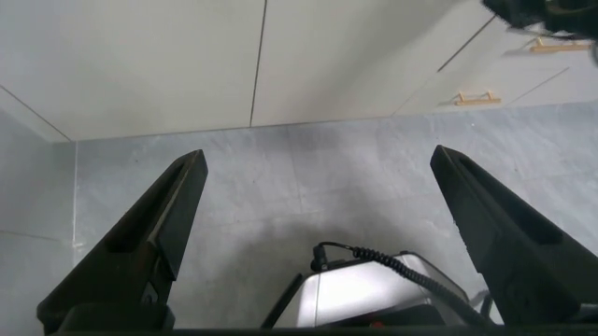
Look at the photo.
Measured point to point, the surface at (262, 315) and the surface at (306, 258) are 7 inches apart.
Measured point to point, the surface at (347, 43) and the surface at (468, 145) are 28 inches apart.
Measured point to point, the surface at (346, 24) and the surface at (252, 175) are 18 inches apart.
From the lens, the surface at (306, 258) is about 31 inches away.
Of the pair the surface at (468, 145) and the surface at (347, 43), the one farther out is the surface at (468, 145).
Depth comparison of the surface at (252, 175) and the surface at (346, 24): the farther is the surface at (252, 175).
From where the picture was taken, the surface at (326, 292) is about 21 inches away.
